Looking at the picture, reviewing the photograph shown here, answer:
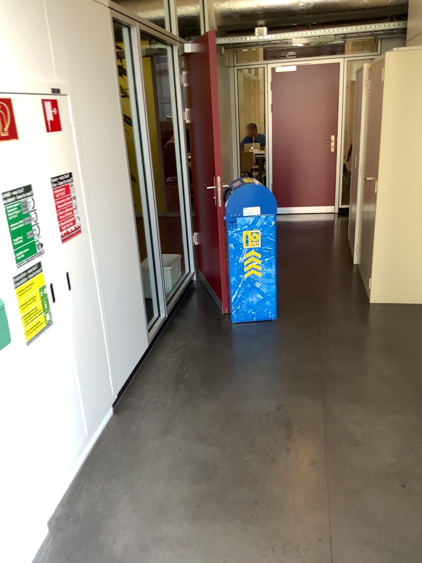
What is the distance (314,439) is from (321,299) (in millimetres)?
1833

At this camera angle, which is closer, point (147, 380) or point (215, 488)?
point (215, 488)

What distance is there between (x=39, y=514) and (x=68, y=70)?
1.88 metres

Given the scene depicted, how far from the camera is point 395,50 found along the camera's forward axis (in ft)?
10.8

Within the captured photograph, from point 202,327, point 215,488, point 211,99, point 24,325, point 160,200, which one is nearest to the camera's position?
point 24,325

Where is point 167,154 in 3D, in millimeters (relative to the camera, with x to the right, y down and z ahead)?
(-391, -1102, 4234)

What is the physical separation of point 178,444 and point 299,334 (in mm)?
1405

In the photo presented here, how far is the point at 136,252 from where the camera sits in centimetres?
306

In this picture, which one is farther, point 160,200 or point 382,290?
point 160,200

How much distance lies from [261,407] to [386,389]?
0.73m

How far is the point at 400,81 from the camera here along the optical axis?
328cm

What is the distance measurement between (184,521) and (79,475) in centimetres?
59

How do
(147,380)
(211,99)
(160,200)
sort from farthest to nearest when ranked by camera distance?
1. (160,200)
2. (211,99)
3. (147,380)

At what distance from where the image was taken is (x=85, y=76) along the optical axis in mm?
2277

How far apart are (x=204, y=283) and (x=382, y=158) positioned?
186cm

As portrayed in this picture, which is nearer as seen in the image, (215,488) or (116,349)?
(215,488)

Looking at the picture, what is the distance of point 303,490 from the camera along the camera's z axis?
2021mm

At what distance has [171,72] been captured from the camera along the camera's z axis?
3939mm

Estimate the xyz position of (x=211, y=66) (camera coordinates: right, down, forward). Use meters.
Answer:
(0.01, -1.48, 3.31)

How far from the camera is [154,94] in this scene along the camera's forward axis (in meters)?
4.03

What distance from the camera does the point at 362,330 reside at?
3.41 metres

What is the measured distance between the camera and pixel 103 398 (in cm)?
253

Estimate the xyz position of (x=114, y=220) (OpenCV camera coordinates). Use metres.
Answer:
(-0.55, -0.32, 2.68)
